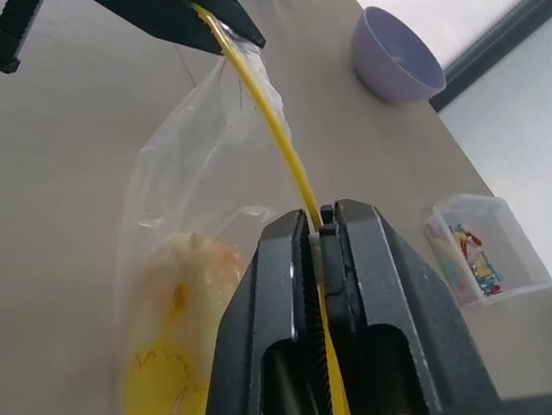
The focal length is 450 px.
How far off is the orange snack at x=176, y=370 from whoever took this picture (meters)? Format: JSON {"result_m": 0.16}
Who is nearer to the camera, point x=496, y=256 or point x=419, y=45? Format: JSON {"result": "point x=496, y=256"}
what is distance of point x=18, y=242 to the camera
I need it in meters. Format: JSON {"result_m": 0.20}
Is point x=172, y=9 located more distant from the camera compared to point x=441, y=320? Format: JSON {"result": true}
